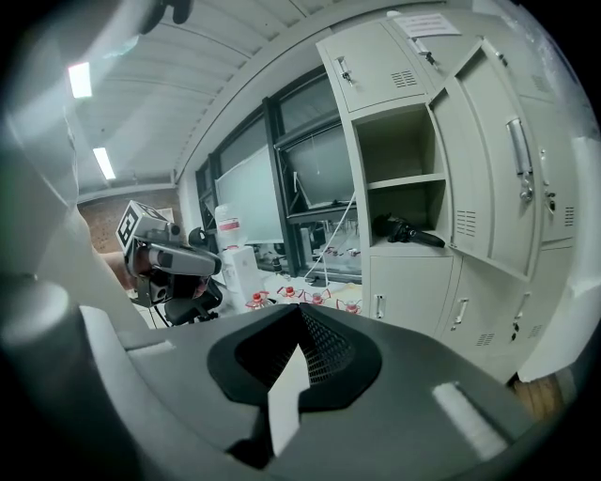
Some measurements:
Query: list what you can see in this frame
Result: Pale metal lockers, a black object in a locker, windows, a water dispenser with a bottle on top, red-capped containers, a marker cube on a gripper-like device, ceiling lights and the gripper in front.
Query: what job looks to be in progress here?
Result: Possibly putting a black item in a locker or taking it out
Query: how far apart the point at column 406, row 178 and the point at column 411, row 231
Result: 0.5 feet
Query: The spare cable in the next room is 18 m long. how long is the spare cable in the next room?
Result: The spare cable is 18 m long.
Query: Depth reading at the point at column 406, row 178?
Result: 1.2 feet
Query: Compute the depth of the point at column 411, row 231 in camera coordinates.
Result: 1.2 feet
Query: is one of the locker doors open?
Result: Yes, one locker door is swung open.
